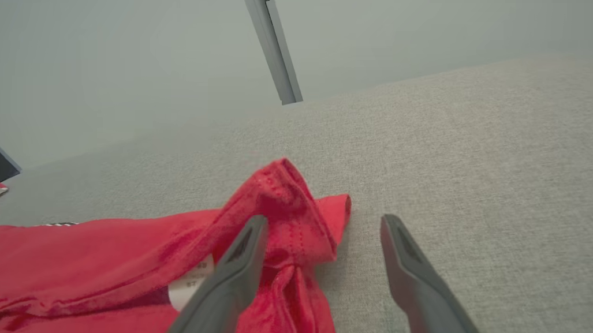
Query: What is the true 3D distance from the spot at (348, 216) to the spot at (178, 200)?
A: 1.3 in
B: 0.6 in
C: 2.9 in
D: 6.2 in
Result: D: 6.2 in
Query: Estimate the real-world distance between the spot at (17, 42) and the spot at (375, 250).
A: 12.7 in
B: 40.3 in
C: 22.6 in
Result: B: 40.3 in
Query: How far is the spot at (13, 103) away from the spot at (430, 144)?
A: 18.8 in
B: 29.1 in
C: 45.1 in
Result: C: 45.1 in
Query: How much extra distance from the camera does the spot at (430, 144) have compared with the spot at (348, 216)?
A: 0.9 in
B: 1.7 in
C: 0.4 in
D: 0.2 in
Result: B: 1.7 in
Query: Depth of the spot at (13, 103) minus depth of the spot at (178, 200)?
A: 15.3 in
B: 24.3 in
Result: B: 24.3 in
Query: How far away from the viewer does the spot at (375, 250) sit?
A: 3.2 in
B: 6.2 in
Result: B: 6.2 in
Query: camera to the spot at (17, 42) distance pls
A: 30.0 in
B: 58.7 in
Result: A: 30.0 in
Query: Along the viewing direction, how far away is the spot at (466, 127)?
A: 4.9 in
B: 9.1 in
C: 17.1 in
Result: B: 9.1 in
